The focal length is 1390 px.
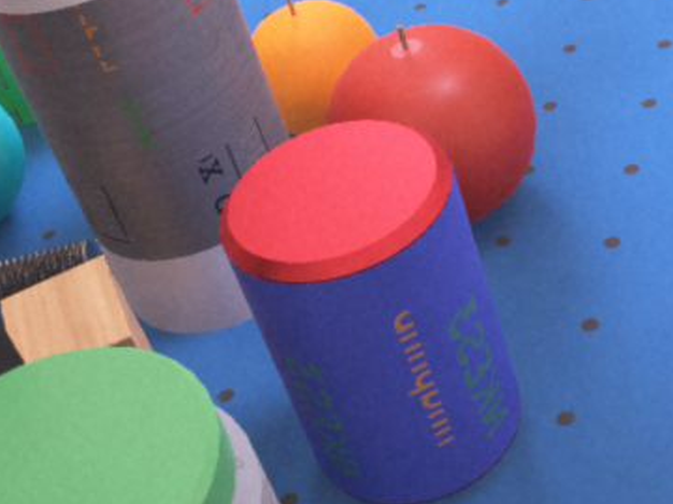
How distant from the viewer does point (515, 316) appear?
0.516 meters

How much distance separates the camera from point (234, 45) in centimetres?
50.7

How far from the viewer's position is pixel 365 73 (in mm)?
529

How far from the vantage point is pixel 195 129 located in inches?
19.78

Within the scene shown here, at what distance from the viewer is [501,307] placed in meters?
0.522

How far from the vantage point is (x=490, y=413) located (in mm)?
451

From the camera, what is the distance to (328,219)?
1.344 ft

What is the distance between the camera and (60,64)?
478 millimetres

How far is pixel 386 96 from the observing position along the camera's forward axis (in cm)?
51.8

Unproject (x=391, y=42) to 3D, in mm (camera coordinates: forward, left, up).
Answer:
(537, -22, 82)
